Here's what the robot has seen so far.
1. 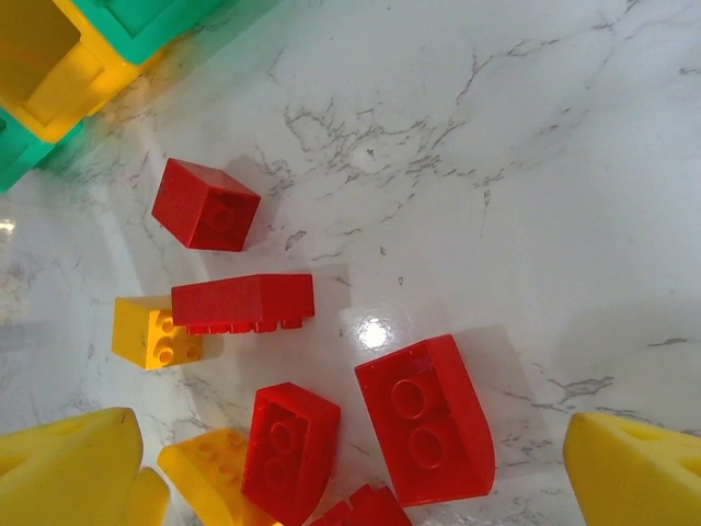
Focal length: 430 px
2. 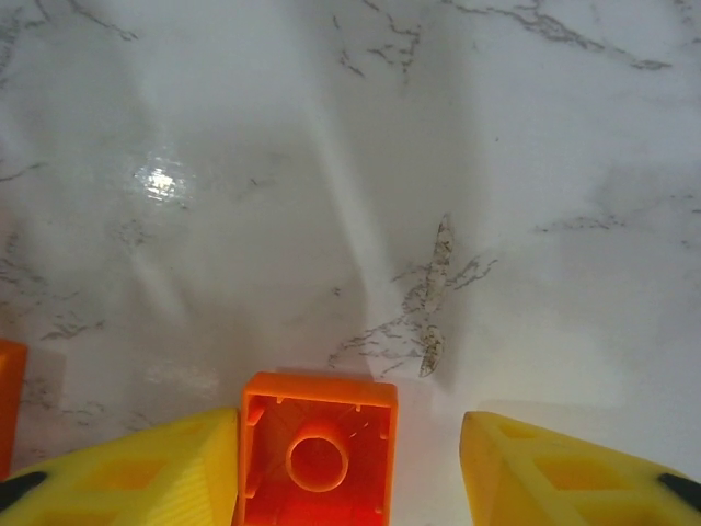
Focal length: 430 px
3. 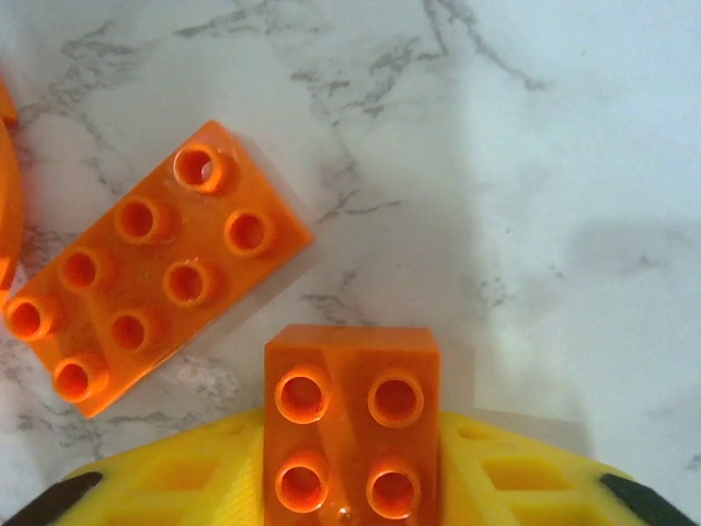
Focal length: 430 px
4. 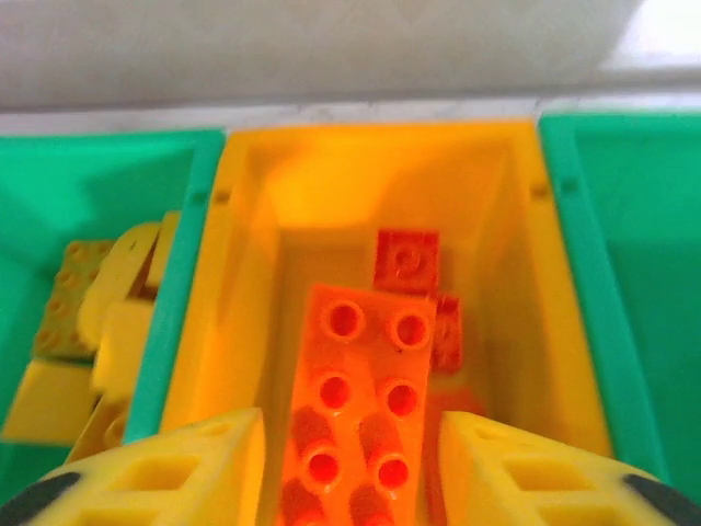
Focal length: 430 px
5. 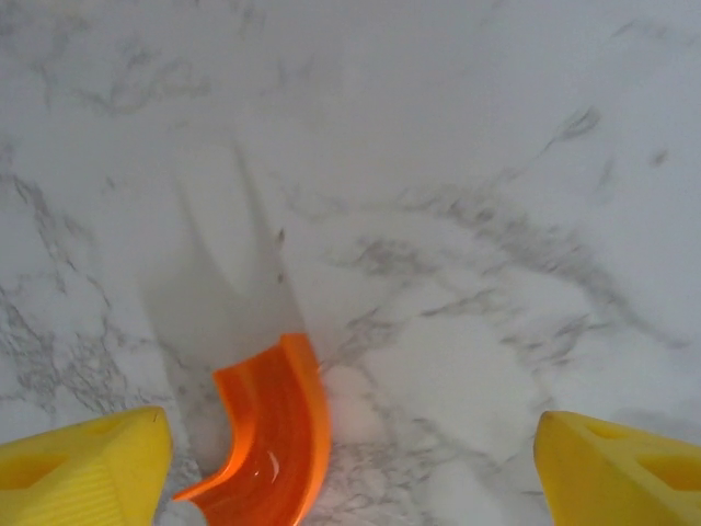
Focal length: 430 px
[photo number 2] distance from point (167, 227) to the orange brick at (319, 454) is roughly 6.1 cm
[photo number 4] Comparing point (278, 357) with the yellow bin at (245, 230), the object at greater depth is point (278, 357).
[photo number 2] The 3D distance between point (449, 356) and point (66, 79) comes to 10.8 cm.
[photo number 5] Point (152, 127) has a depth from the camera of 19.8 cm.
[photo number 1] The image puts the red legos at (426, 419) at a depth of 14.0 cm.
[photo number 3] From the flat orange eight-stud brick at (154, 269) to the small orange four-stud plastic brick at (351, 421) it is 4.9 cm.
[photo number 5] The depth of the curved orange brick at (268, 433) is 14.9 cm.
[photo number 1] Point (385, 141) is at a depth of 17.4 cm.
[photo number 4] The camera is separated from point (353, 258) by 22.6 cm.
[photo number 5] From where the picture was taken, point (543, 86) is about 15.3 cm away.
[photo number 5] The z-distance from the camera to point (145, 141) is 19.8 cm.
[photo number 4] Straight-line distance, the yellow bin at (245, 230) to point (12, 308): 13.2 cm.
